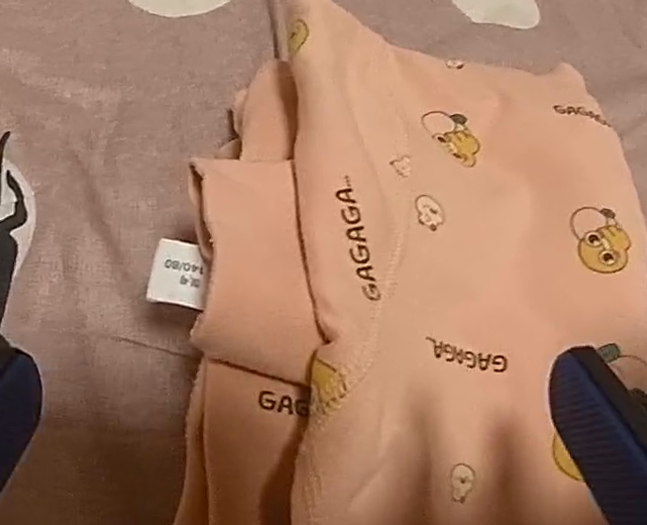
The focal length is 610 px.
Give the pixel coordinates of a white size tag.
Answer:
(180, 281)

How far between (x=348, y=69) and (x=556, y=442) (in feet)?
0.483

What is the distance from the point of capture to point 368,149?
0.190 meters

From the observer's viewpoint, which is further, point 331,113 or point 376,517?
point 331,113

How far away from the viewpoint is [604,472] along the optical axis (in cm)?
9.0

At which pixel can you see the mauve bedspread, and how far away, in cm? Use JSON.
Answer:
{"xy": [3, 86], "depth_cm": 23.2}

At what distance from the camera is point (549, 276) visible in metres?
0.210

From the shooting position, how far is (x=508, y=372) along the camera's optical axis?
7.62 inches

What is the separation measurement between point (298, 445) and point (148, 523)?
66 mm

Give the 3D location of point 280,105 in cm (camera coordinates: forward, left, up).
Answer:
(19.9, 1.4, 5.2)

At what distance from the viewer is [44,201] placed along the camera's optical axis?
0.210 meters

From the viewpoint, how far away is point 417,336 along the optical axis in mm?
177

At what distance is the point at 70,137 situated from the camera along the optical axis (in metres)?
0.225

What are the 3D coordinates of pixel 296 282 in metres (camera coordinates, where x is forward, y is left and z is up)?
(0.157, 0.007, -0.005)

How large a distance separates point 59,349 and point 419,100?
0.539 ft

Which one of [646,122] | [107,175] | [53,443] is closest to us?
[53,443]

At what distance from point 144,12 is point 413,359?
20.9 centimetres

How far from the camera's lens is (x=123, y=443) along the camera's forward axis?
186mm

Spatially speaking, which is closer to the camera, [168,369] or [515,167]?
[168,369]
